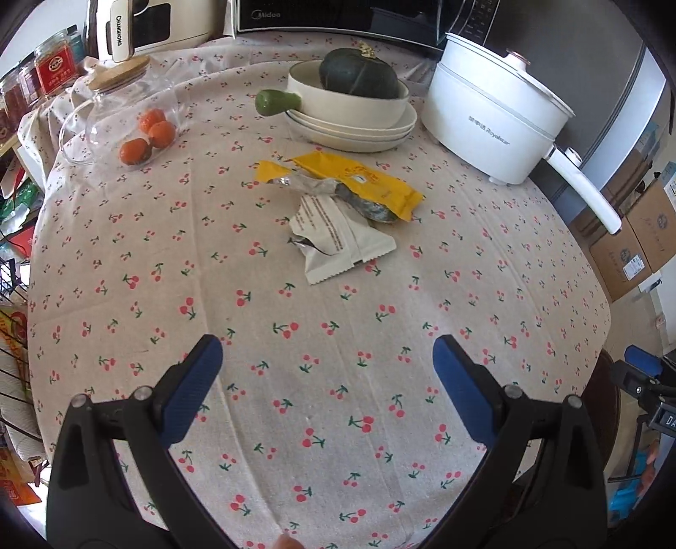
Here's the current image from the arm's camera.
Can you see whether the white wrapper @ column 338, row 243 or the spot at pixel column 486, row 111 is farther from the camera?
The spot at pixel column 486, row 111.
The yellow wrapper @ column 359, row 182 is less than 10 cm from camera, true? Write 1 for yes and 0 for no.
0
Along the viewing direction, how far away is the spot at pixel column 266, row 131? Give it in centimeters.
Approximately 29.8 cm.
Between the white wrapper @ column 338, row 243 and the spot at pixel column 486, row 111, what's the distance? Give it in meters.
Approximately 0.269 m.
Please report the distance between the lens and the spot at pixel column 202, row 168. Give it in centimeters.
Approximately 25.1 cm.
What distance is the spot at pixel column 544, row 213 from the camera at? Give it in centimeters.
Approximately 31.6 cm.
